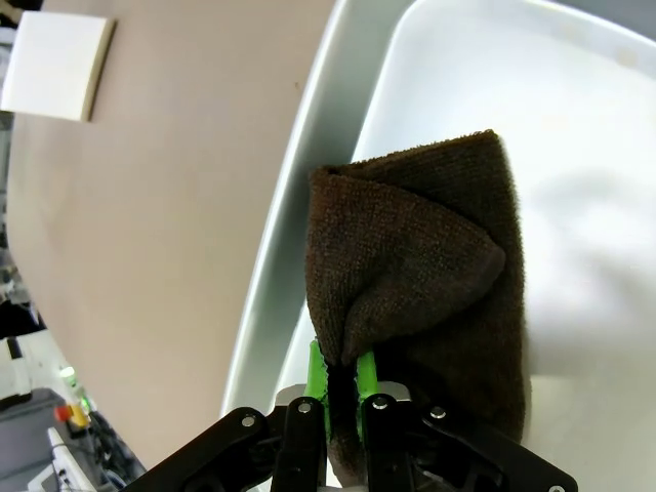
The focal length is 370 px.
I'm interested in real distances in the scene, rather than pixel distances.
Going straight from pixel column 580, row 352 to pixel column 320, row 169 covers 123 mm.
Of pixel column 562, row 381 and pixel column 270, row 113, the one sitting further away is pixel column 270, row 113.
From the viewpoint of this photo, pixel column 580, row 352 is 119 mm away.
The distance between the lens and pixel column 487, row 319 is 132 mm.
